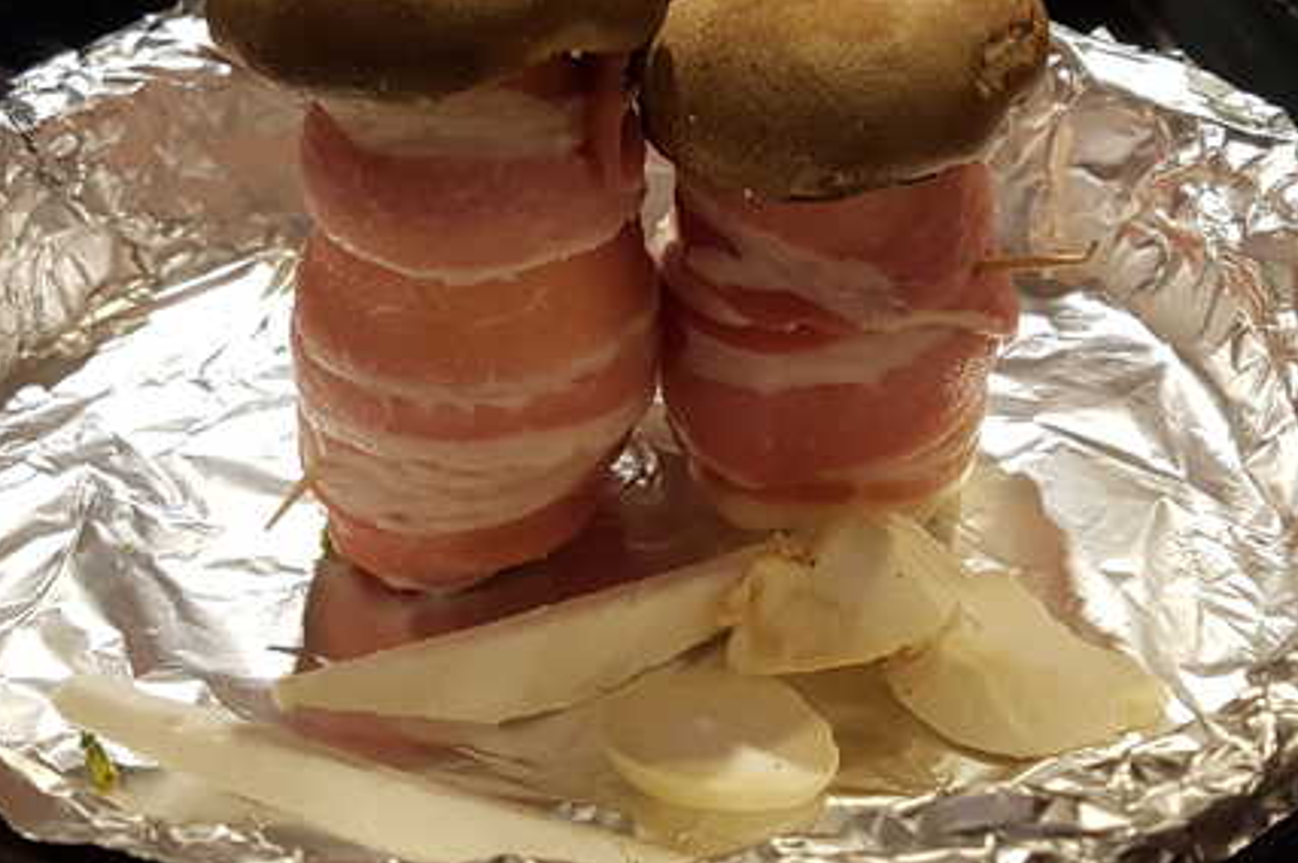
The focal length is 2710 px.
What's the distance from my viewpoint to the aluminum foil? Round it. Answer: It's about 42 cm away.
What's the distance from my viewpoint to the spot at 1044,378? Round it. Answer: It's about 45 cm away.
What's the distance from my viewpoint to the potato slice seen at 341,785? Round it. Answer: It's about 35 cm away.
What's the distance from my viewpoint to the spot at 579,350? Round it. Answer: It's about 39 cm away.
What's the distance from my viewpoint to the spot at 463,736? Round it. Answer: It's about 38 cm away.
What's the distance from my viewpoint to the spot at 691,384? Round it. Answer: It's about 40 cm away.
How far does the potato slice seen at 341,785 sit from the aluminum foil seen at 193,545? Round it. Answer: That's roughly 8 cm.
How far are the spot at 1044,378 and the spot at 579,350 from each other? Round it. Answer: About 10 cm apart.
